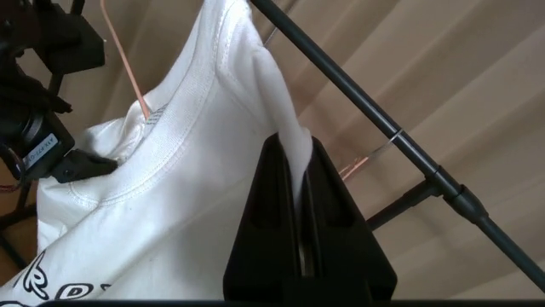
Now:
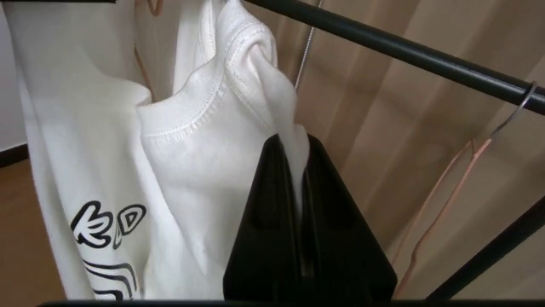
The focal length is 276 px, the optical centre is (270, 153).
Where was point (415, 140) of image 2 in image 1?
[326, 150]
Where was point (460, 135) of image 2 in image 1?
[358, 156]
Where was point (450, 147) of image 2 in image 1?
[348, 164]
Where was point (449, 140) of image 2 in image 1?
[349, 158]
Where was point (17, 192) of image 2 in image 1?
out of view
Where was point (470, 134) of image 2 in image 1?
[365, 158]
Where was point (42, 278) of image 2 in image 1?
out of view
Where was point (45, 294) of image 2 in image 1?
out of view
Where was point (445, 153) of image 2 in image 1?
[344, 168]
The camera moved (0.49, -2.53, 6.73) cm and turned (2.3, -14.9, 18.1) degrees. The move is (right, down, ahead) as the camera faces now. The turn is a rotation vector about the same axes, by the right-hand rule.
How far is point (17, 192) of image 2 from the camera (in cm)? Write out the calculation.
In image 1: out of view, so can't triangulate
Depth ≈ 122.9 cm
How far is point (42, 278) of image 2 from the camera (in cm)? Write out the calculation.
In image 1: out of view, so can't triangulate
Depth ≈ 100.4 cm
